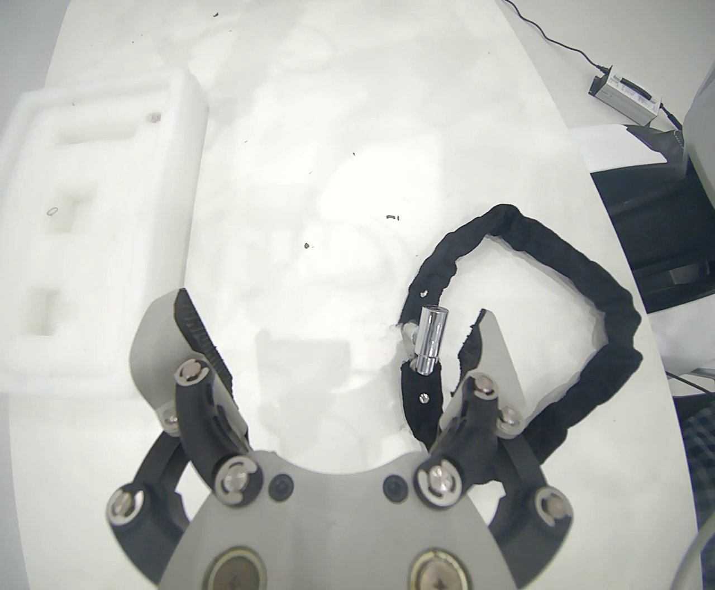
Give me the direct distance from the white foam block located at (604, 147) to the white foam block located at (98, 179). 35.8 inches
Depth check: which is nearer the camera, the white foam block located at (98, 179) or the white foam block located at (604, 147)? the white foam block located at (98, 179)
